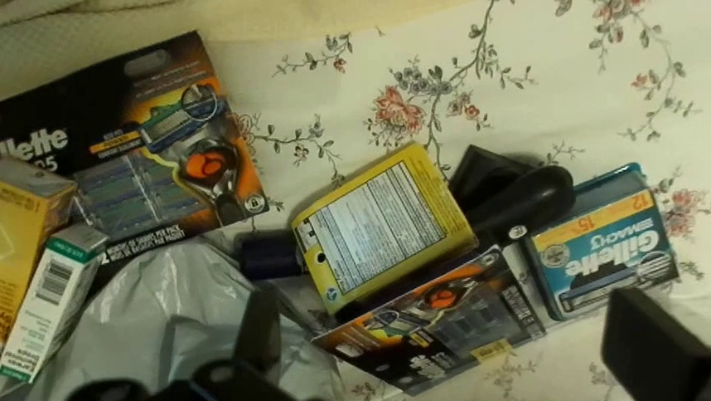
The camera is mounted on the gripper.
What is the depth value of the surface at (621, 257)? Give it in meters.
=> I'd estimate 0.449 m.
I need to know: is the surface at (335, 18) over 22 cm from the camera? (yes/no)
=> Yes.
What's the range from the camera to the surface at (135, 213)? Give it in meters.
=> About 0.424 m.
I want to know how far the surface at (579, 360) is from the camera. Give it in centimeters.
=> Roughly 52.2 cm.
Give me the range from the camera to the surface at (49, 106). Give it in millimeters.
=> I'd say 399 mm.
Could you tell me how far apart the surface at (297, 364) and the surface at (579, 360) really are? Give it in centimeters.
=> Straight line: 27.2 cm.
